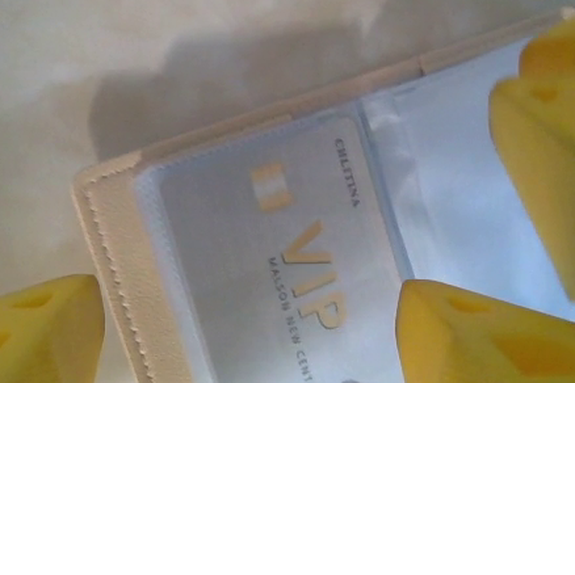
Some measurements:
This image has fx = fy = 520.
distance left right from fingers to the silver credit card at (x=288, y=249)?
Roughly 0.9 centimeters right for the silver credit card at (x=288, y=249).
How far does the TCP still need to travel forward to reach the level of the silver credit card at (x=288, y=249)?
Around 3.2 centimeters to go.
